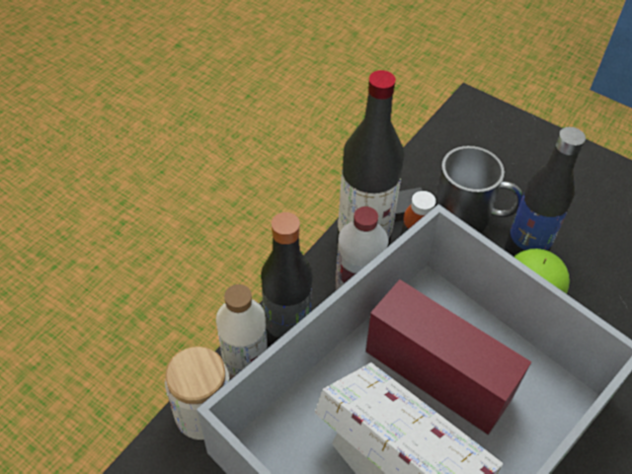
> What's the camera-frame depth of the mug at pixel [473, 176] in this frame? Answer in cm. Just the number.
108
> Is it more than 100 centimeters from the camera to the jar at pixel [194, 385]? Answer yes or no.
no
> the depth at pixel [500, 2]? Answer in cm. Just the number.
260
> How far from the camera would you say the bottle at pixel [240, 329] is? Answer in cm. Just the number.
83
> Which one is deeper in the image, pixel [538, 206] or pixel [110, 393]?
pixel [110, 393]
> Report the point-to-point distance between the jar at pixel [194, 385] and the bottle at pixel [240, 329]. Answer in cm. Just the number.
8
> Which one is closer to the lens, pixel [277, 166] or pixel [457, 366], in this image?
pixel [457, 366]
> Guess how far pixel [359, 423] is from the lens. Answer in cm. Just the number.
78
